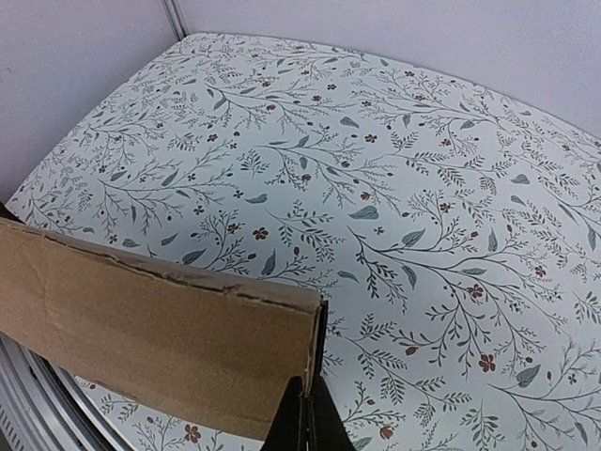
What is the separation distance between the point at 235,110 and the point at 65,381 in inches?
18.51

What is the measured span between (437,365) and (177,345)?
0.780ft

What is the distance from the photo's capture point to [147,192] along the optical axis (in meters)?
0.42

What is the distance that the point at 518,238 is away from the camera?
1.035 feet

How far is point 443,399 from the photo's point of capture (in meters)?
0.24

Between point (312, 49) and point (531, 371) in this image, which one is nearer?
point (531, 371)

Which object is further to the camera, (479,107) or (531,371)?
(479,107)

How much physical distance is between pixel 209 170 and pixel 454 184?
1.062 ft

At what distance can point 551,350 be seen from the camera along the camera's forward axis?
24.2 centimetres

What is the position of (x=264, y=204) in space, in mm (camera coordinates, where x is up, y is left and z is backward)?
(23, 45, -384)

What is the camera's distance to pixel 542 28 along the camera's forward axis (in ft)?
1.08

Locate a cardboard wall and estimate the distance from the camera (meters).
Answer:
[161,343], 0.127 meters

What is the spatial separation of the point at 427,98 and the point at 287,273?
1.178ft

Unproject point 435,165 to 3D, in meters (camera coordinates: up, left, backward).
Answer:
(0.075, -0.172, -0.386)

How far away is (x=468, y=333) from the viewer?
27.1 centimetres

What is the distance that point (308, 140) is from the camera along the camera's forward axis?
0.44 metres

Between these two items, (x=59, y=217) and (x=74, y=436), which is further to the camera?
(x=59, y=217)

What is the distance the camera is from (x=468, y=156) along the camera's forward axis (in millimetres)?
388
